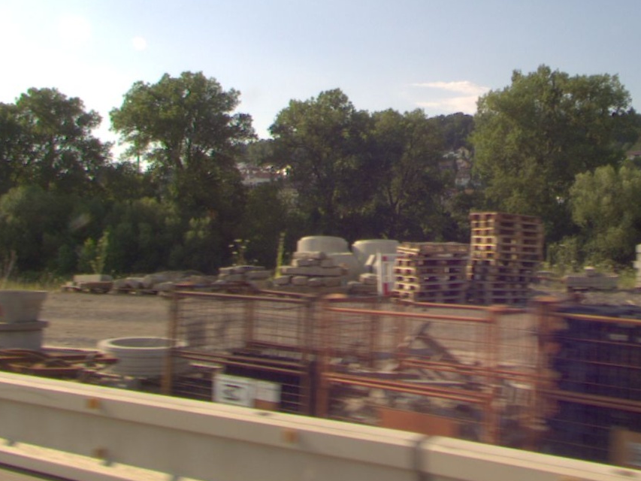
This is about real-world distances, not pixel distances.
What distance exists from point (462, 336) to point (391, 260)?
5.12 metres

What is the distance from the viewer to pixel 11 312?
7.83m

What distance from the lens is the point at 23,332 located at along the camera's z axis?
25.8 feet

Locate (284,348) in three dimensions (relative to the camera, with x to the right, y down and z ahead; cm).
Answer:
(-42, 129, 939)

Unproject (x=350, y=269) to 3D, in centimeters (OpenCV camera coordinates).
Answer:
(74, 63, 1702)

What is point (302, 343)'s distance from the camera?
9.75 metres

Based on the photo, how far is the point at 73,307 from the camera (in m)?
13.7

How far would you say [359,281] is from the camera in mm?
17479

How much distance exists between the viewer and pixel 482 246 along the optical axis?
1458 centimetres

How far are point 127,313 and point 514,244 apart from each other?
7645 millimetres

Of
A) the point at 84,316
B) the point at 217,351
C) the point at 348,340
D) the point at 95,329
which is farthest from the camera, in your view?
the point at 84,316

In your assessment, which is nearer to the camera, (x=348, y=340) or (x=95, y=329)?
(x=348, y=340)

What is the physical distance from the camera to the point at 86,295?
1584cm

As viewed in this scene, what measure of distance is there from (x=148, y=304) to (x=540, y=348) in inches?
300

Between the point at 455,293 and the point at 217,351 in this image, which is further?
the point at 455,293

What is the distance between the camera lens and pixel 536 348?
932 cm

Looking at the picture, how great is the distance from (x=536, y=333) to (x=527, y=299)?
4090 mm

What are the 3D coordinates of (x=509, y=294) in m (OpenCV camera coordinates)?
(3.75, 1.03, 14.26)

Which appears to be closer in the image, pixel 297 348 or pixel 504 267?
pixel 297 348

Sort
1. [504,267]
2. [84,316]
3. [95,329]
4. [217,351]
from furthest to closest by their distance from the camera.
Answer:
[504,267]
[84,316]
[95,329]
[217,351]

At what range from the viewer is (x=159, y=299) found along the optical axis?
587 inches

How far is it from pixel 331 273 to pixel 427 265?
6.42 feet

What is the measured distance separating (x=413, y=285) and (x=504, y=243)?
212 centimetres
